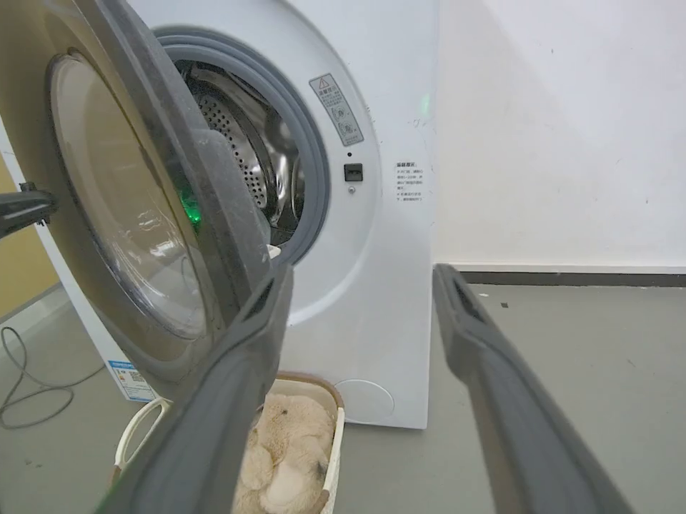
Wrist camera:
Depth to the white wall at pixel (615, 107), please. (in cm) -> approx. 75.4 centimetres
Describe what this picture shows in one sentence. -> A robot gripper is in front of a white front-loading washing machine with its door open, and a basket holding something fluffy and beige sits on the floor below.
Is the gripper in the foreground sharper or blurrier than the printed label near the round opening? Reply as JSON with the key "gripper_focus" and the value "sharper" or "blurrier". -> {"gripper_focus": "blurrier"}
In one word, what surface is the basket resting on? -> Floor
what is distance of the steel drum at pixel (243, 143) to the camera
(in cm) -> approx. 83.3 centimetres
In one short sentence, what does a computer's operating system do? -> It manages the computer's hardware and lets other programs run.
